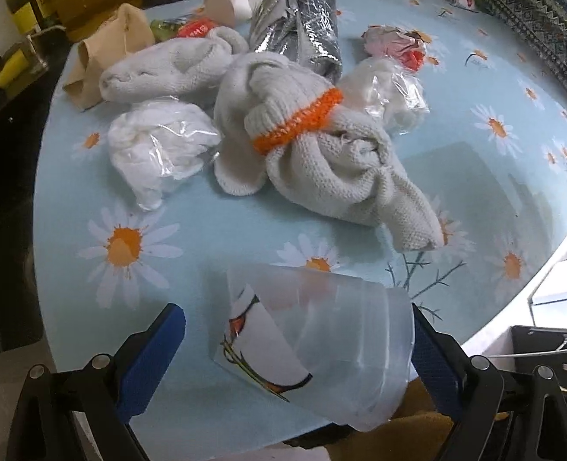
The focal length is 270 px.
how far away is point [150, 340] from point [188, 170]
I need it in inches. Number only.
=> 3.1
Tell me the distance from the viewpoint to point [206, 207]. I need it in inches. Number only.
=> 5.3
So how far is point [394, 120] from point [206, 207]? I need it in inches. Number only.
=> 4.4
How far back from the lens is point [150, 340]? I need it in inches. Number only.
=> 3.1
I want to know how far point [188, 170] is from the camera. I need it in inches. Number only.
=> 4.7
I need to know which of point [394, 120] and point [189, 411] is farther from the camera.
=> point [394, 120]
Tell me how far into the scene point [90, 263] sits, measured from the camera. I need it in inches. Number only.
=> 4.8
